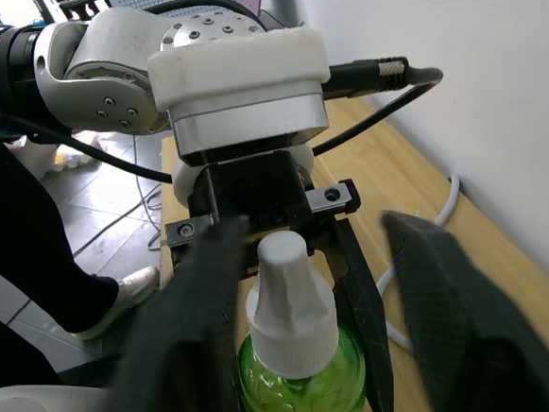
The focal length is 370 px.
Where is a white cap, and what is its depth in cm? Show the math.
Location: (290, 307)
Edges: (278, 231), (302, 377)
Span in pixels = √((302 - 278)² + (377 - 231)²) = 148 px
Physical span ≈ 4.2 cm
Depth = focal length × physical span / span in pixels = 370 × 4.2 / 148 = 10.5 cm
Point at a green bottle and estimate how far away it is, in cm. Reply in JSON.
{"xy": [300, 366], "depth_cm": 10.4}
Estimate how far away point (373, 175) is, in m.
0.407
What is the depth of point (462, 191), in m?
0.381
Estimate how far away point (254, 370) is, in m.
0.114
